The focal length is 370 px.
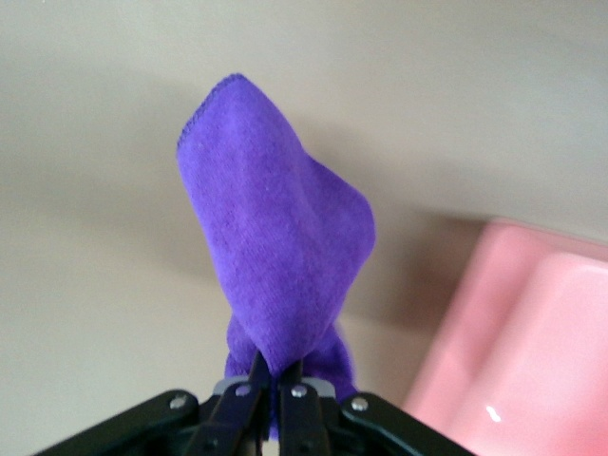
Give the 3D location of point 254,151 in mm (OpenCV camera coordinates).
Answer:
(-23, -34, 162)

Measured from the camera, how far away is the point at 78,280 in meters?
0.358

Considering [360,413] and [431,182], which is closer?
[360,413]

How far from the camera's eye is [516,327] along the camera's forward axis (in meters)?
0.354

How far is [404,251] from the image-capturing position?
1.096ft

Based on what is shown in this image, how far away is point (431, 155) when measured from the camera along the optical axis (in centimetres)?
30.2

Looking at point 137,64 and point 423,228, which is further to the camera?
point 423,228

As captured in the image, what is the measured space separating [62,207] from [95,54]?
0.452 ft

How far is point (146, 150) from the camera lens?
0.309 m

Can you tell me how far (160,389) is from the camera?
40.6 centimetres

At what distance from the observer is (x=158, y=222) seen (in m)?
0.332

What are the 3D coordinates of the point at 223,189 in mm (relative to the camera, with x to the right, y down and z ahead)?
(-37, -18, 166)

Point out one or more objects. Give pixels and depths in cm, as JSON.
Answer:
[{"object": "cloth", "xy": [275, 247], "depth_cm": 16.5}]

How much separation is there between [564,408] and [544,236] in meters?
0.205

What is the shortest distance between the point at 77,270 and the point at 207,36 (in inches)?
9.83

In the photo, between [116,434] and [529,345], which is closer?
[116,434]

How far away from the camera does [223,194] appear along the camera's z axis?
16.6 cm

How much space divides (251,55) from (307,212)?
171mm
